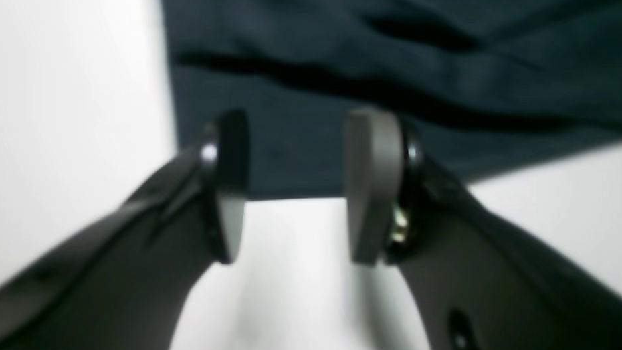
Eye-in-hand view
(1) From the surface at (122, 152), how far is the surface at (187, 272)?
Solution: Approximately 0.103 m.
(2) Estimate the true distance between the surface at (285, 163) and the surface at (382, 330).
Solution: Approximately 0.083 m.
(3) What distance separates the surface at (122, 152) from the camera?
Solution: Approximately 0.168 m.
(4) Let me know the depth of the surface at (270, 211).
Solution: Approximately 0.161 m.
